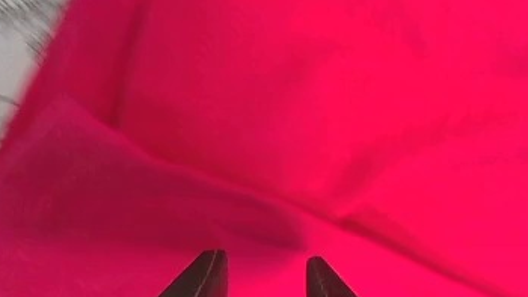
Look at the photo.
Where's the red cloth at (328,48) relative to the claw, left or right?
The red cloth at (328,48)? right.

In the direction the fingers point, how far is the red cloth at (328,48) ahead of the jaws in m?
Around 0.04 m to go.

